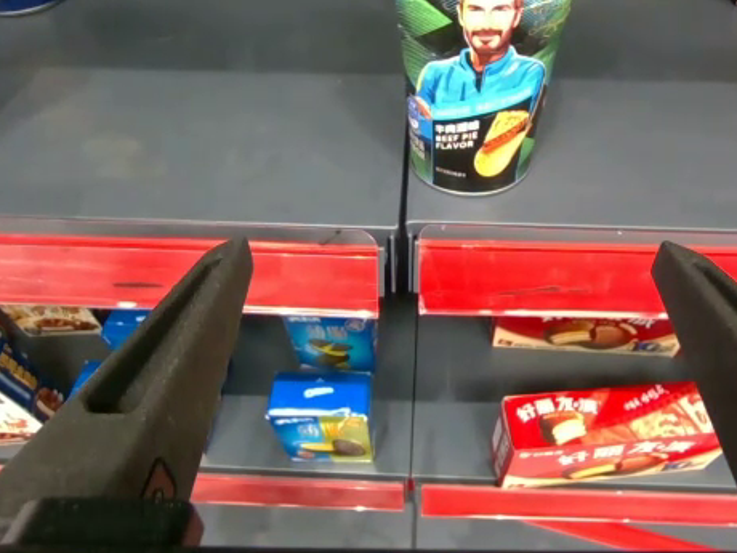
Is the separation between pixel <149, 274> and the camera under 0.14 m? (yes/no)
no

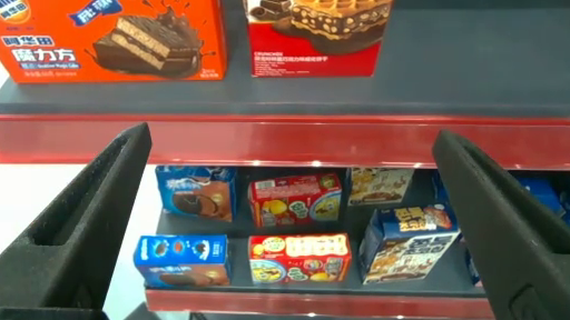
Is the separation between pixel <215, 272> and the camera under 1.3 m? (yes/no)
yes

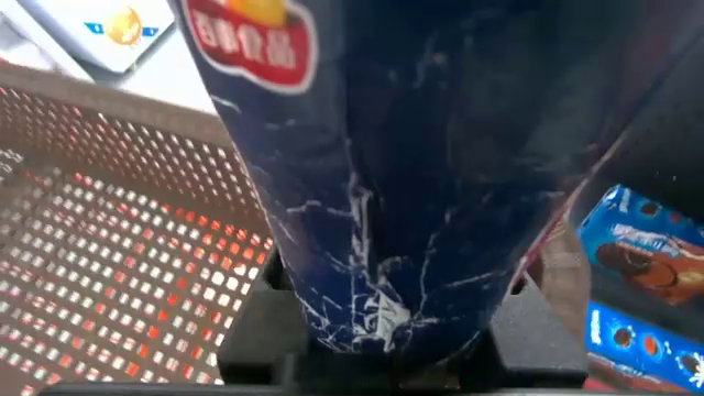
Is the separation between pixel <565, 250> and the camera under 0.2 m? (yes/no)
yes

